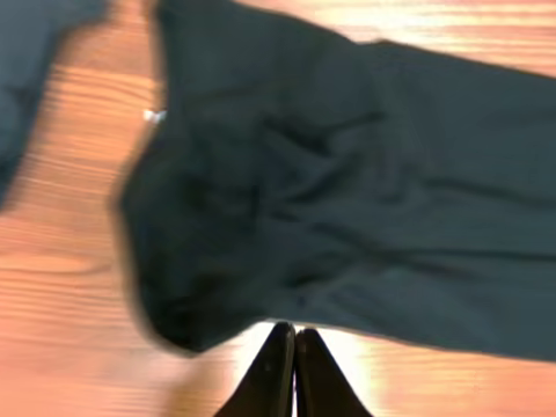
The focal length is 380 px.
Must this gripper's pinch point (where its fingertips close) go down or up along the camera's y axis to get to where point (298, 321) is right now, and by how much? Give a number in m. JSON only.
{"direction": "down", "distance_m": 0.070}

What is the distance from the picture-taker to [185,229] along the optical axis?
1.084 ft

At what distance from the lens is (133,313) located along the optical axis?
0.347m

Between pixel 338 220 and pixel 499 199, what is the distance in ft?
0.489

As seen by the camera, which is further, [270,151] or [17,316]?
[17,316]

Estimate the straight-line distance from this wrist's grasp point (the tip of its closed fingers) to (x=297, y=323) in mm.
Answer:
263

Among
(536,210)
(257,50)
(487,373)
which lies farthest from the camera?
(487,373)

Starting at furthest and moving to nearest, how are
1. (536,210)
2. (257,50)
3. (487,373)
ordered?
(487,373) → (536,210) → (257,50)

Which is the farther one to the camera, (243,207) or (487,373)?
(487,373)

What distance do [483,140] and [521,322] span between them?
0.605 feet

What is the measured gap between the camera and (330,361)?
72 millimetres

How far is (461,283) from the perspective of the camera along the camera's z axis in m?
0.344

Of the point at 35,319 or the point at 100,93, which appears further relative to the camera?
the point at 35,319

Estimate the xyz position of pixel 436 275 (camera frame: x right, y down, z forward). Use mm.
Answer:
(147, 62, 342)

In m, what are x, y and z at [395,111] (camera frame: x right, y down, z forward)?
(0.099, -0.082, 0.313)

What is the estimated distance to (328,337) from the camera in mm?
354

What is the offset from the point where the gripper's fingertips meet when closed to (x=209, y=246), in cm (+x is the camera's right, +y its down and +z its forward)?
(-6.4, -0.1, 23.8)

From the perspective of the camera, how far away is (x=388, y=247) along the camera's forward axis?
0.334 meters

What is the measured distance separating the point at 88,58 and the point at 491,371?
465 millimetres

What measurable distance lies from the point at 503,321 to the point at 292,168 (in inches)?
10.04

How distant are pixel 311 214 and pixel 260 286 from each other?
8.0 cm

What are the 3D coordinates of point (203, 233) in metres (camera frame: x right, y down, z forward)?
(-0.064, 0.022, 0.331)

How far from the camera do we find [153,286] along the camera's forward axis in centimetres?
34.1

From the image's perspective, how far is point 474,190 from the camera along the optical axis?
1.074 ft

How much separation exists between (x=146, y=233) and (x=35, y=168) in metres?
0.104

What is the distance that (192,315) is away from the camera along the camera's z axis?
347mm

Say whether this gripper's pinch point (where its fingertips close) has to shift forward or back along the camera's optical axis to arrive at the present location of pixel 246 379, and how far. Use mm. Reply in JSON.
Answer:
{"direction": "back", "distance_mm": 29}
